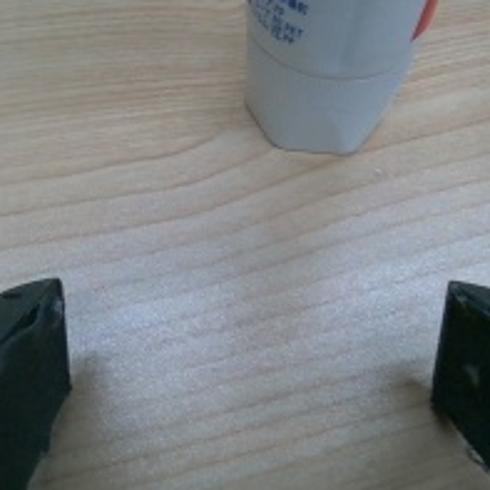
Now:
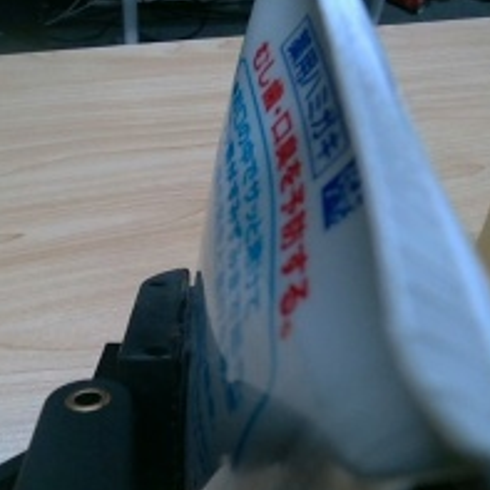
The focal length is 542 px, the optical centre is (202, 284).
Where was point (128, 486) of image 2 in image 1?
on the gripper
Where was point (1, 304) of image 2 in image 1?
out of view
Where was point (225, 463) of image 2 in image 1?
moved
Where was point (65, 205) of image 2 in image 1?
out of view
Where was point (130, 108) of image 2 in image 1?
out of view
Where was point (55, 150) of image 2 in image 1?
out of view
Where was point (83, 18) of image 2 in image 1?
out of view
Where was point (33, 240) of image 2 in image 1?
out of view
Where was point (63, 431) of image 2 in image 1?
on the gripper
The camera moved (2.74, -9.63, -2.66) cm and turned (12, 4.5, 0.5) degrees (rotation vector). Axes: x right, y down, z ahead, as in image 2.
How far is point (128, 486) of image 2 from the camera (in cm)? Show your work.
In image 1: it moves with the camera, so can't triangulate
Depth ≈ 5.9 cm
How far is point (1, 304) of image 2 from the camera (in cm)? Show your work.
In image 1: out of view, so can't triangulate
Depth ≈ 22.9 cm
